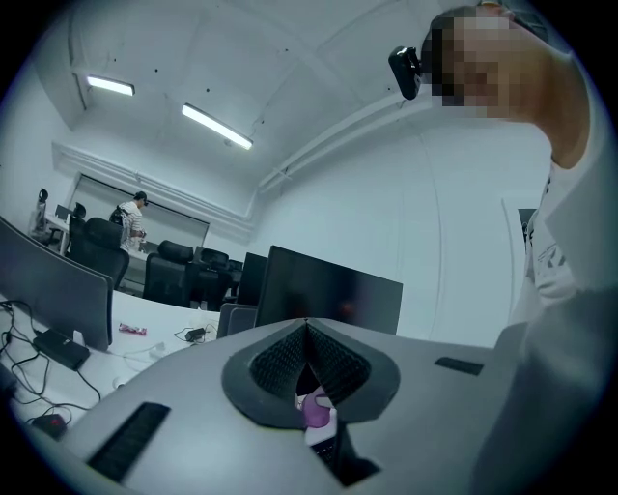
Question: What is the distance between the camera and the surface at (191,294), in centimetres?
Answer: 121.7 cm.

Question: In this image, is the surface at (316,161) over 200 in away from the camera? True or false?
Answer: false

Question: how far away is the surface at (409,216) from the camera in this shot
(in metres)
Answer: It's about 1.073 m away.

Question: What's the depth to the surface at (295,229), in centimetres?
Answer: The camera is 228.2 cm from the surface at (295,229).

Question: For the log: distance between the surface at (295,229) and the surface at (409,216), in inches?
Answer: 62.9 in or so.

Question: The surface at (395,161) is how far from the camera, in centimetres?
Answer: Close to 128.4 cm.

